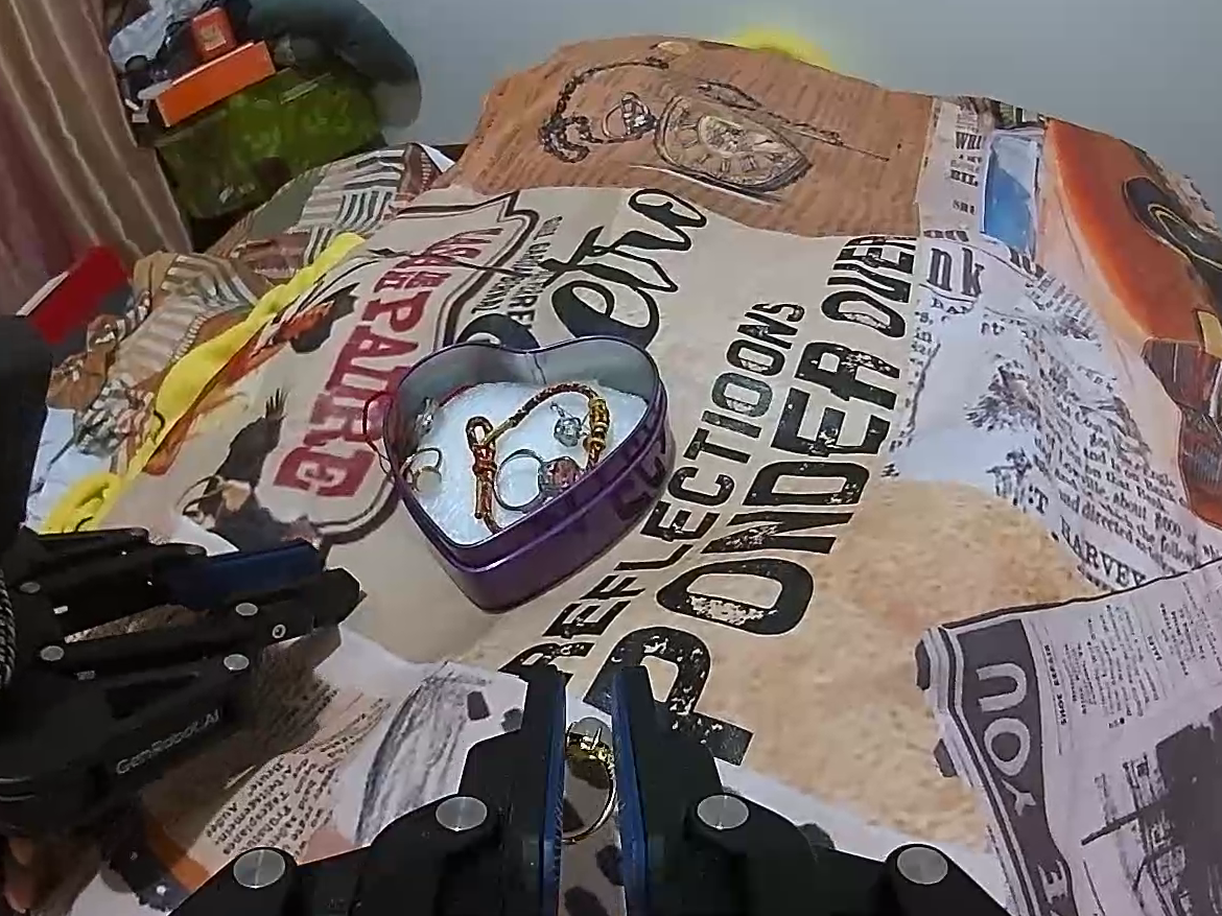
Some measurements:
Q: I need the width of the heart tin.
A: 9.5 centimetres
Q: What's the camera's distance to the heart tin?
A: 20.4 centimetres
